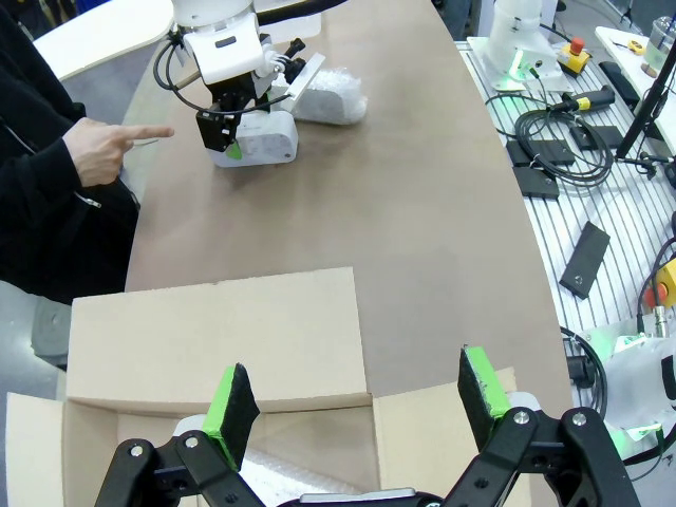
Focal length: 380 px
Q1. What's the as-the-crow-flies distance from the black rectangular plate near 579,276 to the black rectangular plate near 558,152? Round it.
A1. 11 inches.

